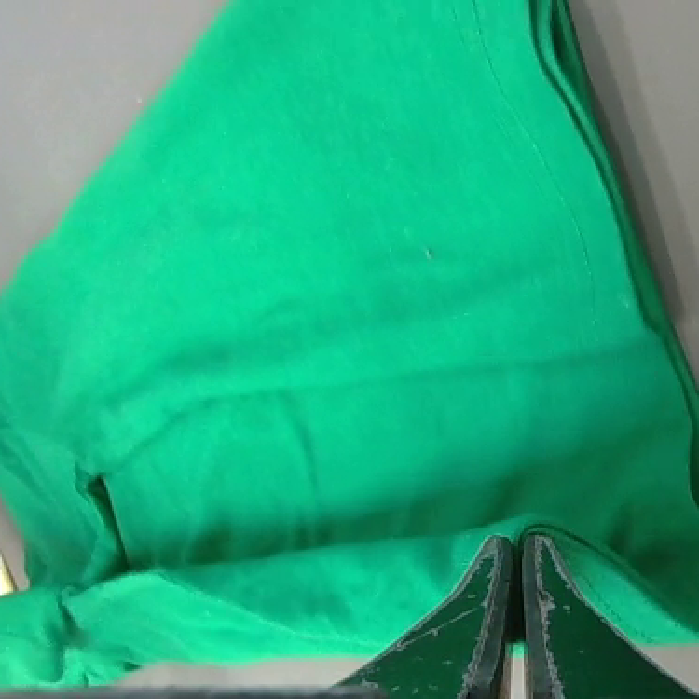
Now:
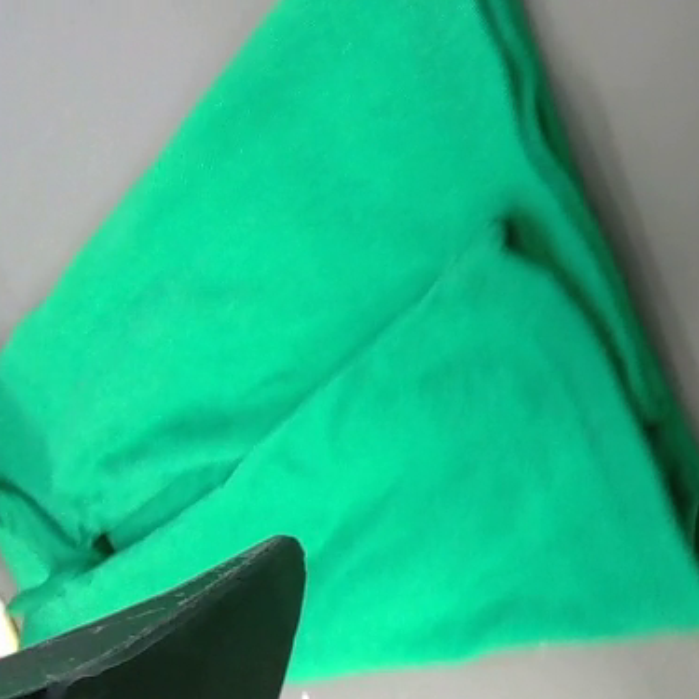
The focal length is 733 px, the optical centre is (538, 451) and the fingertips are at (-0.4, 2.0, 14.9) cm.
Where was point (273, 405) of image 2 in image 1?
[274, 334]
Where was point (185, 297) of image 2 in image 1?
[192, 225]
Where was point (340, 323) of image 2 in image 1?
[348, 248]
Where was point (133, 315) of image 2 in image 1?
[139, 246]
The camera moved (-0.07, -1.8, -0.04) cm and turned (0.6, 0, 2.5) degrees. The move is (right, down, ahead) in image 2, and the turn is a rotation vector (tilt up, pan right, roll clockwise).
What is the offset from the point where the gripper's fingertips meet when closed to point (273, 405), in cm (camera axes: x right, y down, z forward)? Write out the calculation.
Same point in image 1: (274, 334)
Lens distortion: small
Corrected for the turn = (274, 334) rotated by (-0.6, 0, -2.5) degrees = (270, 353)
Parallax in y = 353 - 405 = -52 px
Pixels from centre = 353 - 451 = -98 px
Depth = (focal length × move down - pixels from centre × move ahead) / parallax = (733 × (-1.8) - (-98) × (-0.04)) / (-52) = (-1319.4 - 3.92) / (-52) = -1323.32 / (-52) = 25.4 cm
Right of the camera = (x - centre x) × depth / focal length = (273 - 538) × 25.4 / 733 = -9.2 cm
Down from the camera = (y - centre y) × depth / focal length = (405 - 451) × 25.4 / 733 = -1.6 cm
Offset = (right, down, depth) - fingertips = (-9.2, -1.6, 25.4) - (-0.4, 2.0, 14.9) = (-8.8, -3.6, 10.5) cm
Between the fingers? no
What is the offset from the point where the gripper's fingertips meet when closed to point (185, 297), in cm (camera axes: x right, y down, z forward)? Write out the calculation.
Same point in image 1: (192, 225)
Lens distortion: small
Corrected for the turn = (192, 225) rotated by (-0.6, 0, -2.5) degrees = (184, 249)
Parallax in y = 249 - 297 = -48 px
Pixels from centre = 249 - 451 = -202 px
Depth = (focal length × move down - pixels from centre × move ahead) / parallax = (733 × (-1.8) - (-202) × (-0.04)) / (-48) = (-1319.4 - 8.08) / (-48) = -1327.48 / (-48) = 27.7 cm
Right of the camera ≈ -13.5 cm
Down from the camera ≈ -5.9 cm
Offset = (right, down, depth) - fingertips = (-13.5, -5.9, 27.7) - (-0.4, 2.0, 14.9) = (-13.1, -7.9, 12.8) cm
Between the fingers? no
